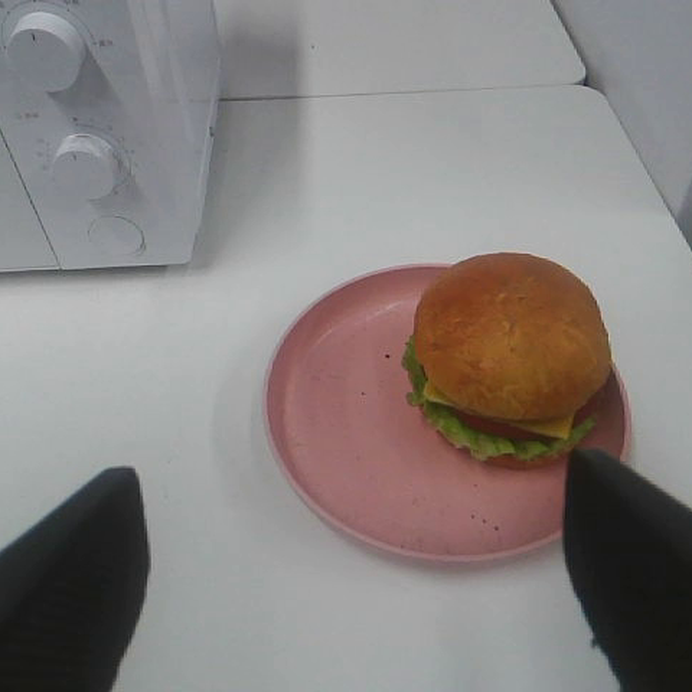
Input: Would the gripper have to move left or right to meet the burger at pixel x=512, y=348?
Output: Right
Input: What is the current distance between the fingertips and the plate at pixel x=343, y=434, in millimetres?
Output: About 278 millimetres
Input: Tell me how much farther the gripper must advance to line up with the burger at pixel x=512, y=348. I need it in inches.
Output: About 8 inches
